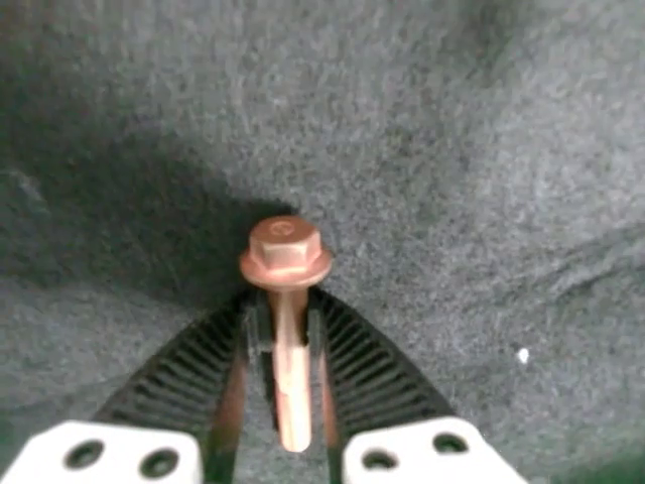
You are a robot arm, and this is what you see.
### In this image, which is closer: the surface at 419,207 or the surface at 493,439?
the surface at 419,207

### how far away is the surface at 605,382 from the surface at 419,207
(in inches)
3.2 inches

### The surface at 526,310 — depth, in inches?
4.8 inches

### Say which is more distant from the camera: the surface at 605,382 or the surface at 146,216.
the surface at 605,382

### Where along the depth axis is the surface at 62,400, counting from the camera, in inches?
5.6 inches

